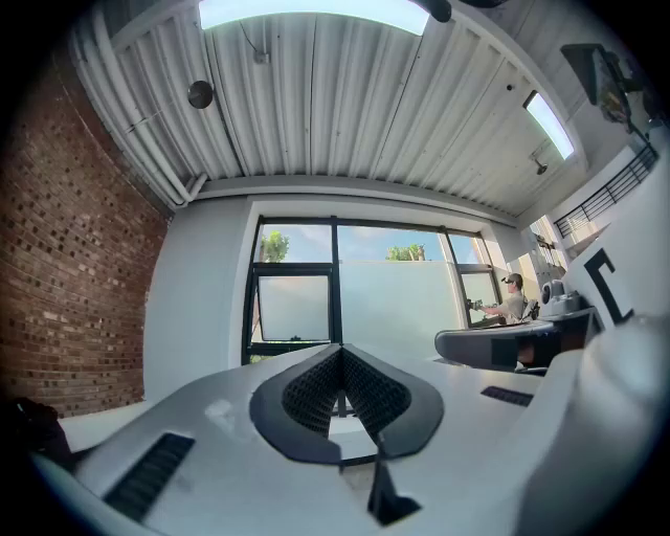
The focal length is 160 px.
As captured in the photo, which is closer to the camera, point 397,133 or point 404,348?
point 397,133

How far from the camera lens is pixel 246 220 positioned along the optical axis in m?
1.46

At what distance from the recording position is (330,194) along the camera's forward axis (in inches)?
67.44

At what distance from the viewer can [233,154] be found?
1249 mm

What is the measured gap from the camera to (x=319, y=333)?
176.9cm

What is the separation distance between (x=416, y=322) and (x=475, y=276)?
4.354ft

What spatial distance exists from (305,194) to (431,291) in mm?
1944

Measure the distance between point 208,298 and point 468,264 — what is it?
3.26 m

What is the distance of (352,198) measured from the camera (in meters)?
1.74

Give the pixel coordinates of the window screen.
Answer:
(398, 309)

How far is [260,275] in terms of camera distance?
160.9 centimetres

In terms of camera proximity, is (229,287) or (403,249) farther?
(403,249)

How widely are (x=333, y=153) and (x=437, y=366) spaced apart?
179.4cm

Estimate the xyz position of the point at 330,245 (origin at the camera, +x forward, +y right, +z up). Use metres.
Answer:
(1.867, -0.095, 0.262)

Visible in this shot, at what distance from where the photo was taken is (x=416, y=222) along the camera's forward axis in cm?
210.8

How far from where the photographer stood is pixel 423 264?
1960 mm

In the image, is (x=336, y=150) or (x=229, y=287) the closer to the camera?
(x=229, y=287)

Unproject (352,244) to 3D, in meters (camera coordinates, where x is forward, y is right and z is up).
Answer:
(1.900, 0.170, 0.280)
